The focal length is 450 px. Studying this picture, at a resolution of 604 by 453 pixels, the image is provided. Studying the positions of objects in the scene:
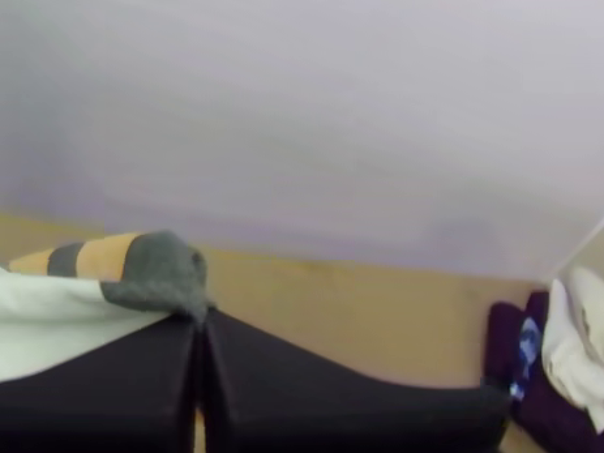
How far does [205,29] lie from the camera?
0.453 m

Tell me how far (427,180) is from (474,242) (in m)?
0.263

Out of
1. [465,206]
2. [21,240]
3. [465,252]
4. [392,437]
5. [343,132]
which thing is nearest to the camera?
[392,437]

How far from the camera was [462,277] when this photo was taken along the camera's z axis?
29.89 inches

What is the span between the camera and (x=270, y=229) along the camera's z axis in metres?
0.726

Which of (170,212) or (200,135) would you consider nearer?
(200,135)

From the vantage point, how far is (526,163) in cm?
77.2

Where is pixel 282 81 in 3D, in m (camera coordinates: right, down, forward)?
(-0.020, -0.176, 0.531)

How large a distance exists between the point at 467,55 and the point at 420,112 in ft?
0.361

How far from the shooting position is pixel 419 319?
63.7cm

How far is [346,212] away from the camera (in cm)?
73.9

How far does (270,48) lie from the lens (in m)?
0.493

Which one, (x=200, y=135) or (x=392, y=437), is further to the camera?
(x=200, y=135)

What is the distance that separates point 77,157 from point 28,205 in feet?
0.415

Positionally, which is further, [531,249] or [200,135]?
[531,249]

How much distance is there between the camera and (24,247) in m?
0.414

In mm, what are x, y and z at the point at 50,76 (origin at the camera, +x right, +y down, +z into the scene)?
(-283, -174, 436)

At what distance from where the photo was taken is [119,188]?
58.8 cm

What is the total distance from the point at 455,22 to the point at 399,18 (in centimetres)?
8.6

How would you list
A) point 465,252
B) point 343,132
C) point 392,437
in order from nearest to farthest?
point 392,437 → point 343,132 → point 465,252

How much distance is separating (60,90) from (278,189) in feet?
1.115

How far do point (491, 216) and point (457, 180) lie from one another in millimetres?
166

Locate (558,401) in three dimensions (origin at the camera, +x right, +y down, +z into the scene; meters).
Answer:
(0.376, 0.242, 0.526)
